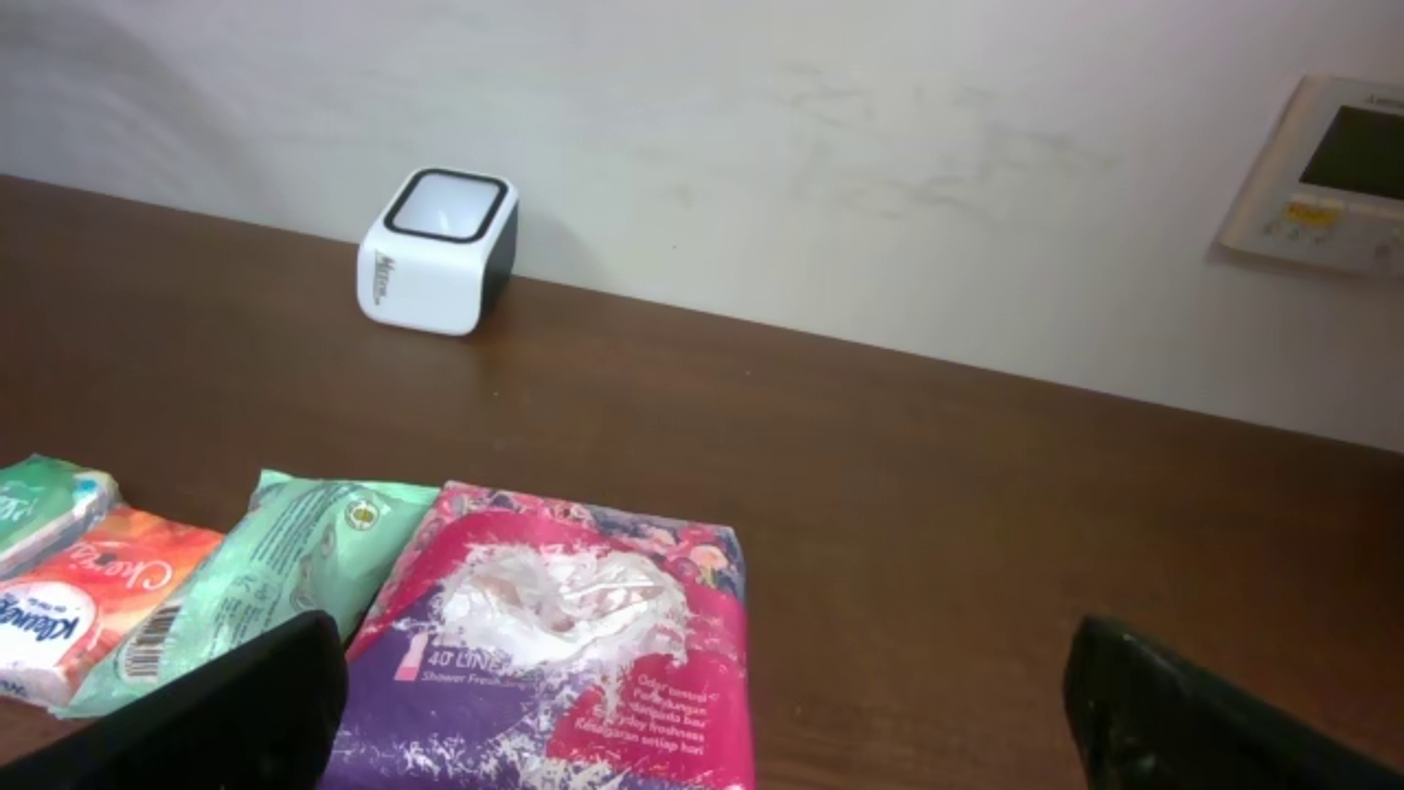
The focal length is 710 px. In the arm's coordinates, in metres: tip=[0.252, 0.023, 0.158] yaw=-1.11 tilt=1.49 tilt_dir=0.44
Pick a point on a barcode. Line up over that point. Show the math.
Barcode: at (148, 639)
Where the gripper would land: below the image
Offset right in the image ≈ -0.164 m
Offset up in the image ≈ 0.098 m
Image right, in the arm's axes = (cos(yaw), sin(yaw)) = (cos(-1.11), sin(-1.11)) = (0.445, -0.896)
Image up, in the arm's axes = (-sin(yaw), cos(yaw)) = (0.896, 0.445)
Move = offset right × image right + offset up × image up = -0.164 × (0.445, -0.896) + 0.098 × (0.896, 0.445) = (0.015, 0.191) m
Target = tip + move = (0.252, 0.023) + (0.015, 0.191) = (0.267, 0.214) m
Length of the move = √(0.015² + 0.191²) = 0.192 m
Lined up already (within 0.02 m)? 0.192 ≥ 0.02, so no
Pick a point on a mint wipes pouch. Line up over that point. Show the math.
Mint wipes pouch: at (55, 494)
Where the gripper would land: below the image
Offset right in the image ≈ -0.243 m
Offset up in the image ≈ 0.163 m
Image right, in the arm's axes = (cos(yaw), sin(yaw)) = (cos(-1.11), sin(-1.11)) = (0.445, -0.896)
Image up, in the arm's axes = (-sin(yaw), cos(yaw)) = (0.896, 0.445)
Move = offset right × image right + offset up × image up = -0.243 × (0.445, -0.896) + 0.163 × (0.896, 0.445) = (0.038, 0.290) m
Target = tip + move = (0.252, 0.023) + (0.038, 0.290) = (0.290, 0.313) m
Length of the move = √(0.038² + 0.290²) = 0.292 m
Lined up already (within 0.02 m)? 0.292 ≥ 0.02, so no
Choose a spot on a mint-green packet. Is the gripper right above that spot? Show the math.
Mint-green packet: at (303, 558)
Where the gripper would land: below the image
Offset right in the image ≈ -0.130 m
Offset up in the image ≈ 0.136 m
Image right, in the arm's axes = (cos(yaw), sin(yaw)) = (cos(-1.11), sin(-1.11)) = (0.445, -0.896)
Image up, in the arm's axes = (-sin(yaw), cos(yaw)) = (0.896, 0.445)
Move = offset right × image right + offset up × image up = -0.130 × (0.445, -0.896) + 0.136 × (0.896, 0.445) = (0.064, 0.177) m
Target = tip + move = (0.252, 0.023) + (0.064, 0.177) = (0.316, 0.200) m
Length of the move = √(0.064² + 0.177²) = 0.188 m
Lined up (within 0.02 m)? 0.188 ≥ 0.02, so no
